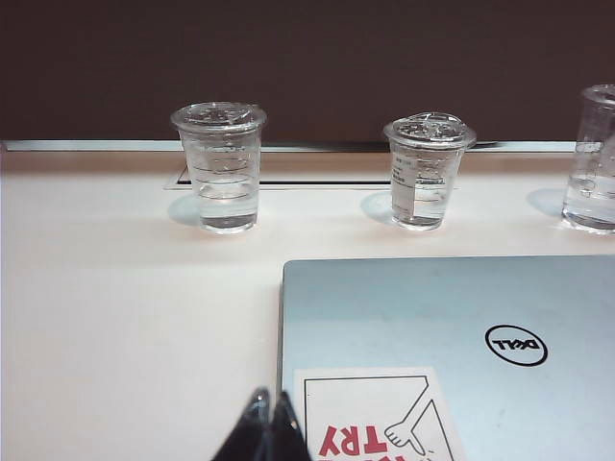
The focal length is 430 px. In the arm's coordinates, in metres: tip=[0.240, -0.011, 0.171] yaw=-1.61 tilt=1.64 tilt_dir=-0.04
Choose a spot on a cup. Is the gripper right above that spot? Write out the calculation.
Cup: at (218, 132)
Going straight down, the gripper lands: below the image
Error right in the image ≈ -0.088 m
Error up in the image ≈ 0.351 m
Image right, in the arm's axes = (cos(yaw), sin(yaw)) = (cos(-1.61), sin(-1.61)) = (-0.039, -0.999)
Image up, in the arm's axes = (-sin(yaw), cos(yaw)) = (0.999, -0.039)
Move = error right × image right + error up × image up = -0.088 × (-0.039, -0.999) + 0.351 × (0.999, -0.039) = (0.354, 0.074) m
New position = tip + move = (0.240, -0.011) + (0.354, 0.074) = (0.594, 0.063) m
Distance to move = √(0.354² + 0.074²) = 0.362 m
Lined up (within 0.02 m)? 0.362 ≥ 0.02, so no
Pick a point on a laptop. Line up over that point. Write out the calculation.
Laptop: at (513, 331)
Going straight down, the gripper lands: below the image
Error right in the image ≈ 0.151 m
Error up in the image ≈ 0.190 m
Image right, in the arm's axes = (cos(yaw), sin(yaw)) = (cos(-1.61), sin(-1.61)) = (-0.039, -0.999)
Image up, in the arm's axes = (-sin(yaw), cos(yaw)) = (0.999, -0.039)
Move = error right × image right + error up × image up = 0.151 × (-0.039, -0.999) + 0.190 × (0.999, -0.039) = (0.184, -0.158) m
New position = tip + move = (0.240, -0.011) + (0.184, -0.158) = (0.424, -0.169) m
Distance to move = √(0.184² + (-0.158)²) = 0.243 m
Lined up to begin with (within 0.02 m)? 0.243 ≥ 0.02, so no
